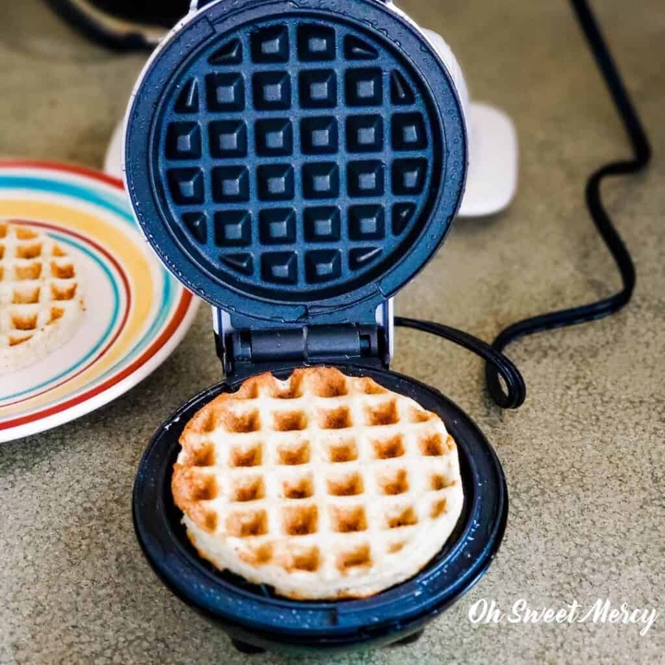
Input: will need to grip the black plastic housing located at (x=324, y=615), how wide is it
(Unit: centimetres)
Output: about 11.8 centimeters
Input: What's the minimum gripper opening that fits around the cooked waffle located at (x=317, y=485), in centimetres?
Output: about 10.2 centimeters
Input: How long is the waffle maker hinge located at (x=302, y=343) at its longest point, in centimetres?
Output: about 6.9 centimeters
